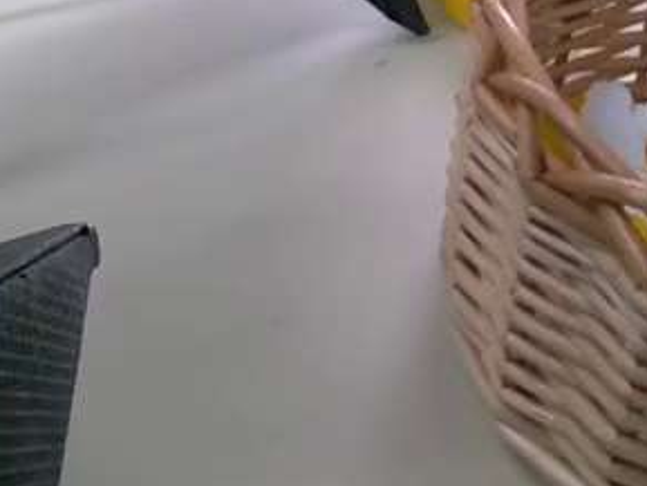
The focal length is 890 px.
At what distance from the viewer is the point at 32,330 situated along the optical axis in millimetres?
82

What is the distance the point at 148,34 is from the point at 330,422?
0.694 ft

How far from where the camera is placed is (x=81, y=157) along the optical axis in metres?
0.319

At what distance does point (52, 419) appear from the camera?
8.7 centimetres

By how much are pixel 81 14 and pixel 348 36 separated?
121 mm

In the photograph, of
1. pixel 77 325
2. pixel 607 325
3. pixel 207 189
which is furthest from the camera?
pixel 207 189

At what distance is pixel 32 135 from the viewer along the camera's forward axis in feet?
1.078

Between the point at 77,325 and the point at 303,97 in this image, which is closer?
the point at 77,325

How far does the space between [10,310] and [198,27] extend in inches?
12.58

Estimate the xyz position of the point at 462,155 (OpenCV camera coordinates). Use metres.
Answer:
(0.034, -0.021, 0.216)

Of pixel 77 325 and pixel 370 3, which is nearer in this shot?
pixel 77 325

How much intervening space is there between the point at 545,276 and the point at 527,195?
0.019 m

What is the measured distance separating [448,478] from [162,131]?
172 millimetres

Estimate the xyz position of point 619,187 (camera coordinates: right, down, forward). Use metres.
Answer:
(0.052, -0.010, 0.155)

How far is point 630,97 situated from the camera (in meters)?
0.248

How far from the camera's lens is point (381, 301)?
0.865 ft

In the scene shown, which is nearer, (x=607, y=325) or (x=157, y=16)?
(x=607, y=325)

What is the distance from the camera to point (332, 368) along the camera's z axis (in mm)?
247

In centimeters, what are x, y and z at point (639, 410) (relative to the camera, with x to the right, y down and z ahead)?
(6.4, 3.4, 17.9)

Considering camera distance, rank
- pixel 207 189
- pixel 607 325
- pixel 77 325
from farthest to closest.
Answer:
pixel 207 189, pixel 607 325, pixel 77 325

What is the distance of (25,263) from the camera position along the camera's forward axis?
0.083 meters

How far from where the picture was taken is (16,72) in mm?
360
